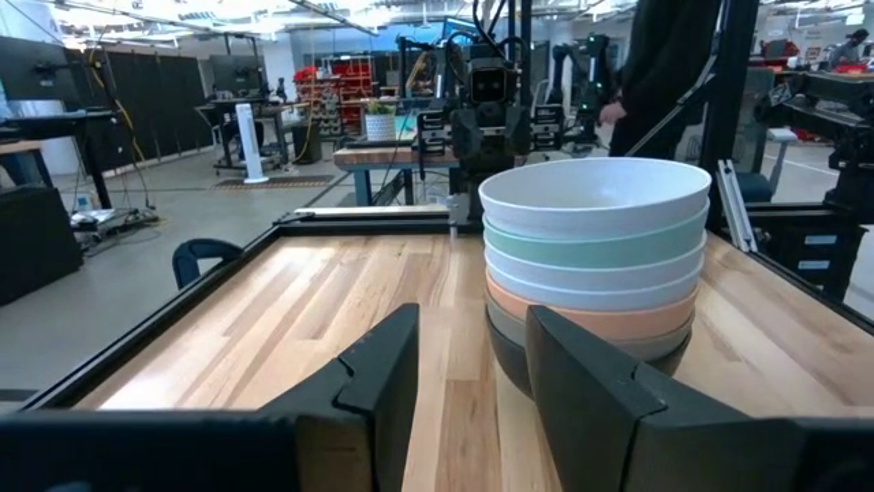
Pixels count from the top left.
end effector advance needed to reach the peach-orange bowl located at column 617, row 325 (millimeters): 128
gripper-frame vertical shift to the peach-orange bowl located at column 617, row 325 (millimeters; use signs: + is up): -73
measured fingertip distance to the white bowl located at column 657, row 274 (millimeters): 181
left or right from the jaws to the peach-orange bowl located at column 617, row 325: right
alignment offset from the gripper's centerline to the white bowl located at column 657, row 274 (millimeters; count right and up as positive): 113, -43
